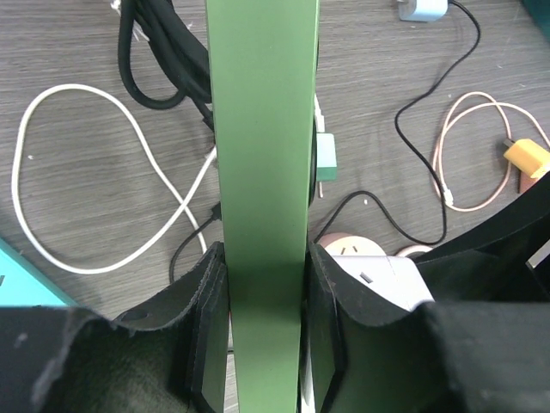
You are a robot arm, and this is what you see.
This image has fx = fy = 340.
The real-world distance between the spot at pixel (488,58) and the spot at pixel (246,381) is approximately 477 mm.
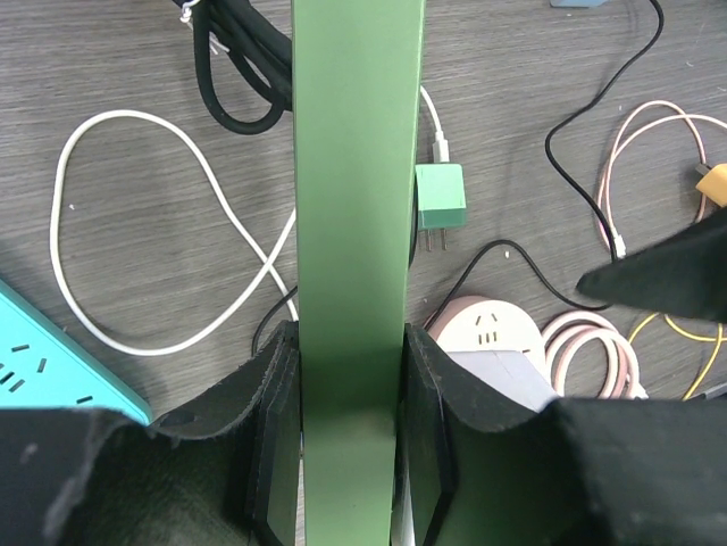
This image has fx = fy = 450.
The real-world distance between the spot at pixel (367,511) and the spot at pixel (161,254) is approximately 207 mm.
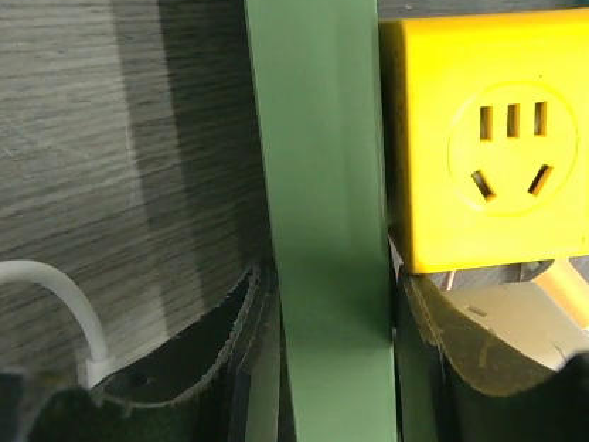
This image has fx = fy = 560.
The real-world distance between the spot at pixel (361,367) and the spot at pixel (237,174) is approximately 66 mm.
